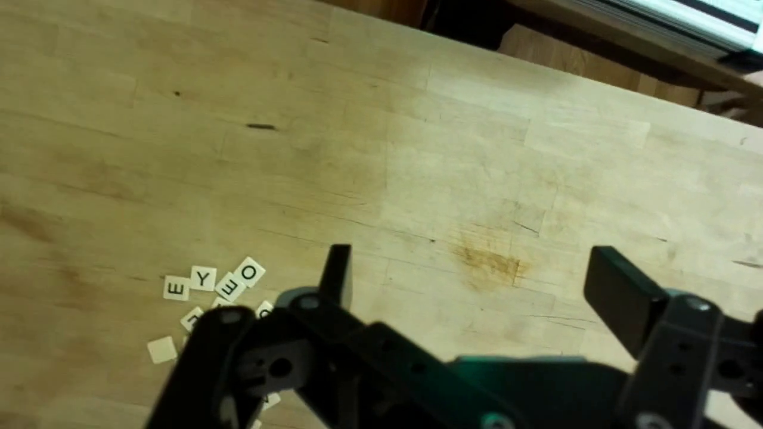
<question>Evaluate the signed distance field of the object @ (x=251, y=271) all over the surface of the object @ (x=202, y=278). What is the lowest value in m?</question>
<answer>0.015 metres</answer>
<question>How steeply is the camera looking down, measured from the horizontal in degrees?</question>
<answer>84 deg</answer>
